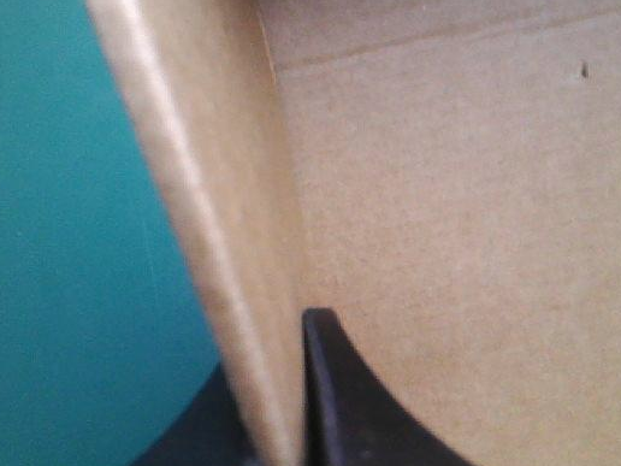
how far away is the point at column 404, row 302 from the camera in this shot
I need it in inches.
7.1 inches
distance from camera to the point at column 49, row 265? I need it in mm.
351 millimeters
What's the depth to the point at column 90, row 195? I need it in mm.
354 millimeters
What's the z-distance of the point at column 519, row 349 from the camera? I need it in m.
0.188 meters
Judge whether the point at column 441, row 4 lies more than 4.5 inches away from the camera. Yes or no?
Yes
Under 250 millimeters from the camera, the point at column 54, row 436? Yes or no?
No
